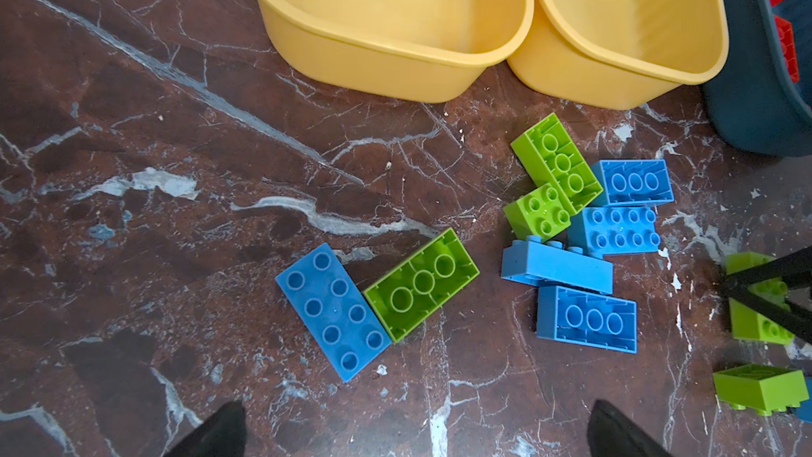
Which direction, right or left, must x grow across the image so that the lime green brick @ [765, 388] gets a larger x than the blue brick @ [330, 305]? right
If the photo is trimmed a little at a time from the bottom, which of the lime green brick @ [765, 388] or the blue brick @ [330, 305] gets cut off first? the lime green brick
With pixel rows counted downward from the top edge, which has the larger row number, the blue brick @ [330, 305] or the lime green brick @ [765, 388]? the lime green brick
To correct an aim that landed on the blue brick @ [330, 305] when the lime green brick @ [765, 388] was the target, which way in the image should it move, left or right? right
